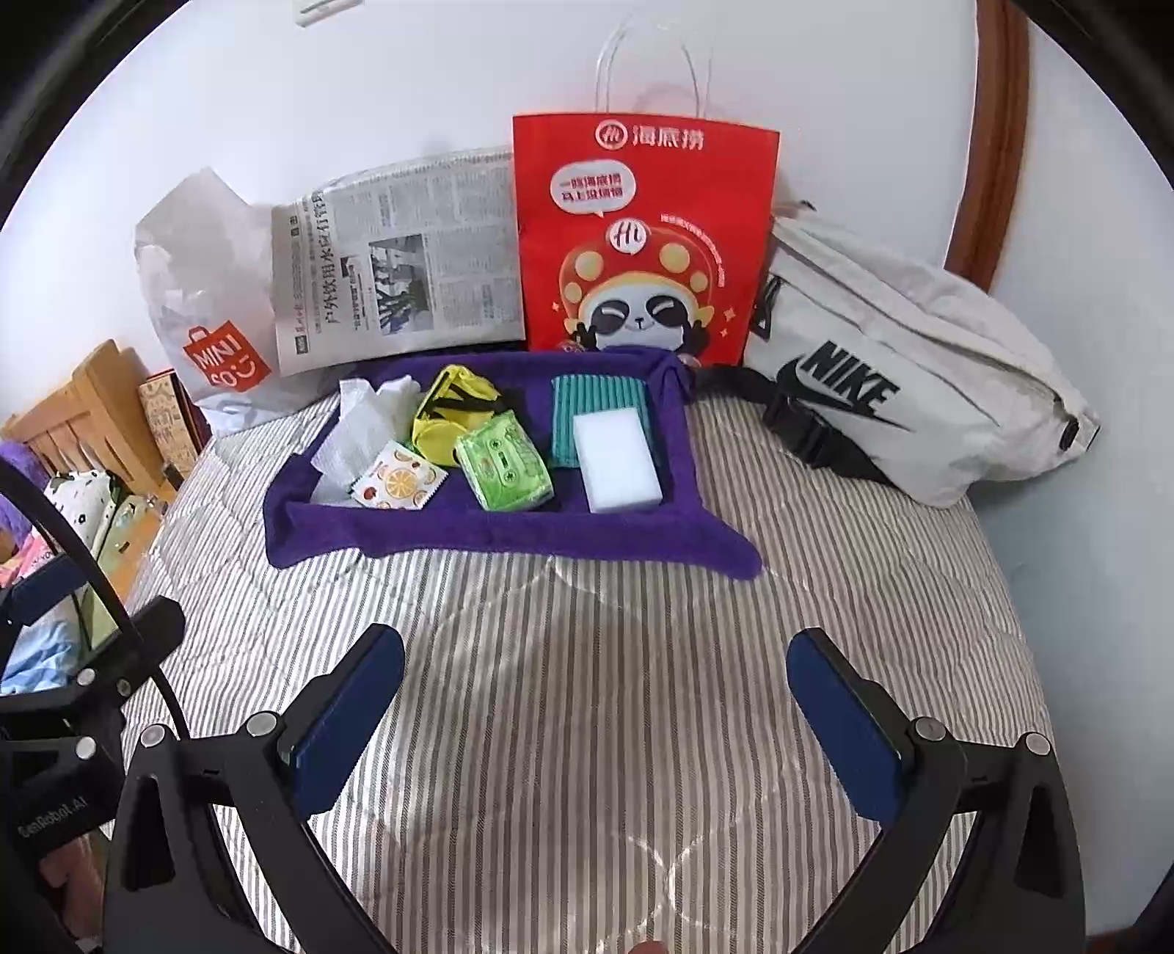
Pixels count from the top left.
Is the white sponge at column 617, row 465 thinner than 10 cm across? Yes
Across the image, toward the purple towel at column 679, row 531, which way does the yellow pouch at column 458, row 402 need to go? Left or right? Right
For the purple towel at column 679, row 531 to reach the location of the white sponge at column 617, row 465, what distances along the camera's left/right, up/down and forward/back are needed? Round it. Left 4 cm, then up 5 cm, then forward 2 cm
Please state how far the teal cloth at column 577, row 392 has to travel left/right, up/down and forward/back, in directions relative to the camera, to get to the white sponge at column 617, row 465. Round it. Right 3 cm, then down 7 cm, then back 8 cm
